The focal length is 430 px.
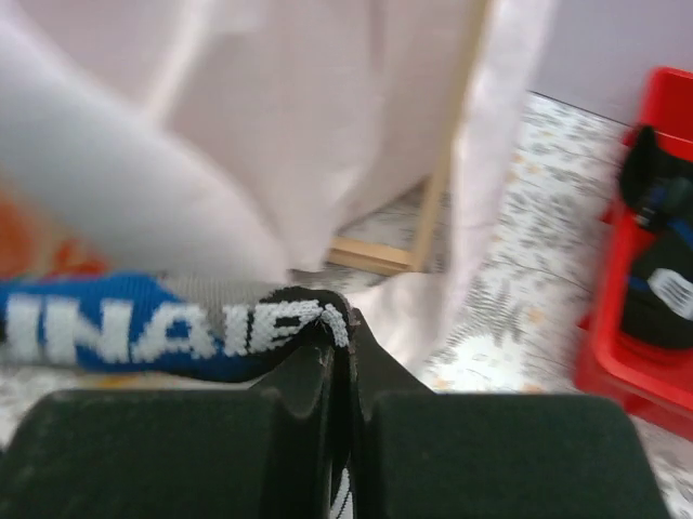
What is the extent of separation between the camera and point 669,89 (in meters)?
0.525

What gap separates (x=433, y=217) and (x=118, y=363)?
0.280 meters

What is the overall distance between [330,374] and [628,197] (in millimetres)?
399

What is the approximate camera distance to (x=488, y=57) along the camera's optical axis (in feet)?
0.860

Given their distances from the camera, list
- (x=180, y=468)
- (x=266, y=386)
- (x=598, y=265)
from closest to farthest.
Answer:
(x=180, y=468), (x=266, y=386), (x=598, y=265)

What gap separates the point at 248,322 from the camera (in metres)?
0.106

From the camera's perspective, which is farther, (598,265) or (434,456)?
(598,265)

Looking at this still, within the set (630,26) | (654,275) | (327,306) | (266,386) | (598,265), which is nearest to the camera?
(266,386)

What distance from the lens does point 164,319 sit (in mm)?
106

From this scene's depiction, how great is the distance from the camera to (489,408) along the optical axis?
0.111 feet

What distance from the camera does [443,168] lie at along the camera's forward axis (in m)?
0.309

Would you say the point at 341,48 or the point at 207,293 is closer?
the point at 207,293

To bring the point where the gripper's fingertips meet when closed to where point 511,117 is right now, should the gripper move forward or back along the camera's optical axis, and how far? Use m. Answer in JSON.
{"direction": "forward", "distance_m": 0.184}

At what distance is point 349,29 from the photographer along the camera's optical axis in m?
0.213

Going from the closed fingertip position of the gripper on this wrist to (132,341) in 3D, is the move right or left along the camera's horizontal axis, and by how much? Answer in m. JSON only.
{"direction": "left", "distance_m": 0.052}

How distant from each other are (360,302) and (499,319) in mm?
139

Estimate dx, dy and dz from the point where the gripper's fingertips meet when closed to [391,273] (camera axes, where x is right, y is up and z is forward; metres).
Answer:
(0.046, 0.011, 0.275)

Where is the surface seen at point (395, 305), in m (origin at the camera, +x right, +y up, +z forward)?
(0.045, -0.038, 0.395)

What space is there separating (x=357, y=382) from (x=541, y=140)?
0.571 metres

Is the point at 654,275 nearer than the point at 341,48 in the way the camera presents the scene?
No

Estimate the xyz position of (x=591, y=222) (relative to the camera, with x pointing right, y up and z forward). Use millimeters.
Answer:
(281, 48, 485)

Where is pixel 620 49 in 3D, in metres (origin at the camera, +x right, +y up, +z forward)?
(0.356, 0.280, 0.546)

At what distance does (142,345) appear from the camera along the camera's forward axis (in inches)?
4.18

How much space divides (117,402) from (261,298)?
0.073m

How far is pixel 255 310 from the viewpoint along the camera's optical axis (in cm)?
10.5

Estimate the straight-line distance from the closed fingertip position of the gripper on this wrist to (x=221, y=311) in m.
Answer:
0.053
